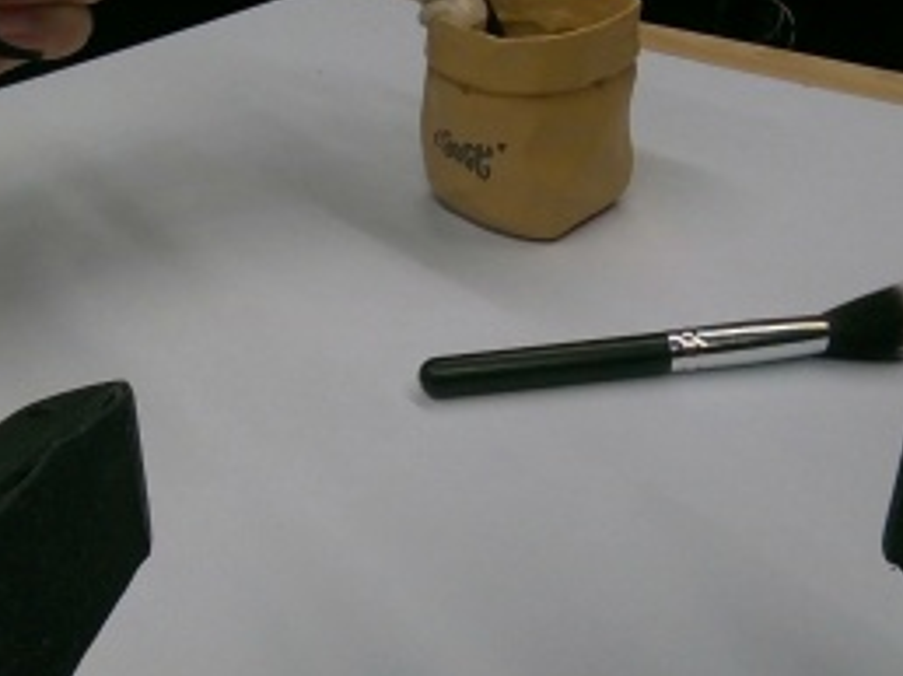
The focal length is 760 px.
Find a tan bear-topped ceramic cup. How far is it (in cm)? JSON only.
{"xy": [526, 89], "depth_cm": 25.5}
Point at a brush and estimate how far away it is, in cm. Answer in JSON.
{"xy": [873, 327], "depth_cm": 21.7}
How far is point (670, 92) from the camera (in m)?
0.391
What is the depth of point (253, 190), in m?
0.347
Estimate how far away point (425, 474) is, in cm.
20.9
